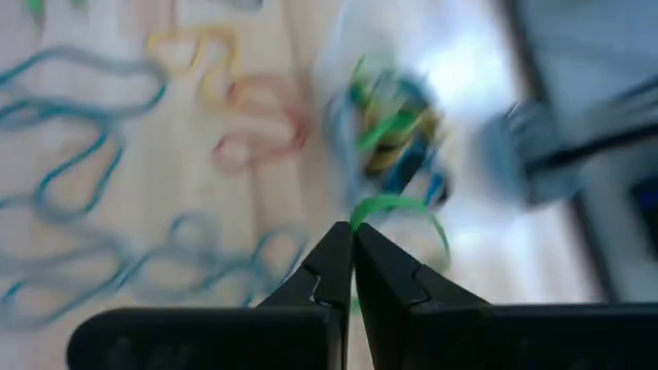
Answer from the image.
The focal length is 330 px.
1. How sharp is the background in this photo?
Quite blurry.
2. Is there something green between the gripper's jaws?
Yes, a thin green loop is held at the jaw tips.
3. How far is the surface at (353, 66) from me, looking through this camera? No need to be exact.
34 cm
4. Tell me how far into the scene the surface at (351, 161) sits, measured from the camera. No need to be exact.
29 cm
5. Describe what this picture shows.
A dark gripper holds a thin green loop above a pale surface scattered with blue, yellow and red squiggly bands, near a clear container or bag of more colourful bands.
